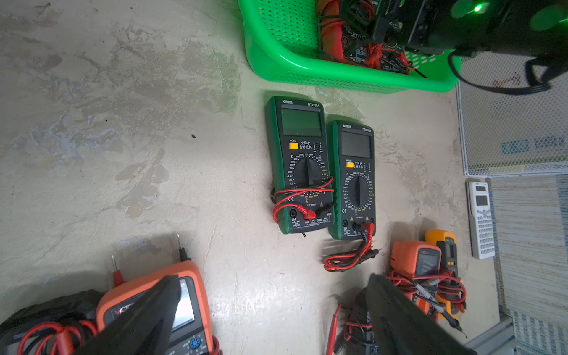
In the photo, the green multimeter seen at (352, 144) is found to the right of the gripper.
Going by the hand-eye camera, the hand must shift toward the orange multimeter seen at (192, 335) down.
In image space, the end effector points at the bright green basket seen at (281, 22) after moving up.
The sideways correction needed to align the end effector with the orange multimeter seen at (192, 335) is 7.6 cm to the left.
The left-right offset of the bright green basket seen at (281, 22) with respect to the end effector is 0.7 cm to the right.
Along the gripper's pointing direction, the orange multimeter seen at (192, 335) lies ahead of the fingertips by 3.6 cm.
